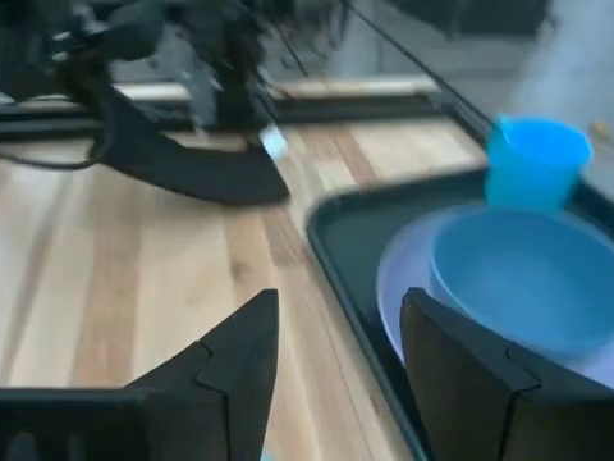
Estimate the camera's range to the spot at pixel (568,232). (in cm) 35.7 centimeters
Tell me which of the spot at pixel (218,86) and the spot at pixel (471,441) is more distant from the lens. The spot at pixel (218,86)
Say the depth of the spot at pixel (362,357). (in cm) 35.0 centimeters
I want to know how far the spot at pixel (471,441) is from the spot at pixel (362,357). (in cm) 28.8 centimeters
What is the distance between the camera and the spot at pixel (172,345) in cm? 34.5 centimeters
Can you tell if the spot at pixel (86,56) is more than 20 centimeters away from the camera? Yes
